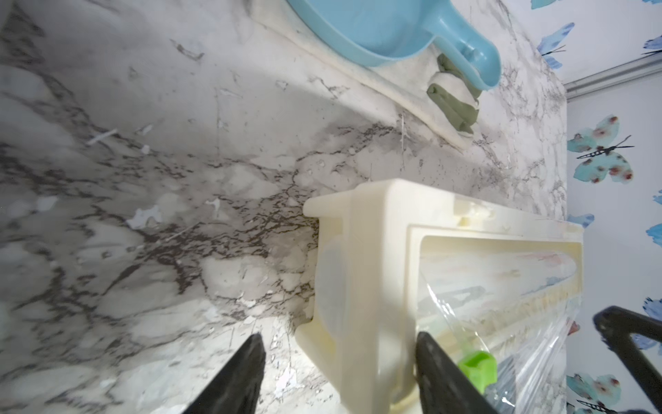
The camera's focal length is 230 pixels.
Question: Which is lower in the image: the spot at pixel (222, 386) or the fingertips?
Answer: The spot at pixel (222, 386)

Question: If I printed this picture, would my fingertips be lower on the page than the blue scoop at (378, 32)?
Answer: Yes

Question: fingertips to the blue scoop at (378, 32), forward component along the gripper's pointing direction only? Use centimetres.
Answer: 15.3 centimetres

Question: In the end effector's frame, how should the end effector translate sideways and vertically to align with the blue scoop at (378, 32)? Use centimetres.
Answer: Right by 3.4 centimetres, then up by 12.2 centimetres

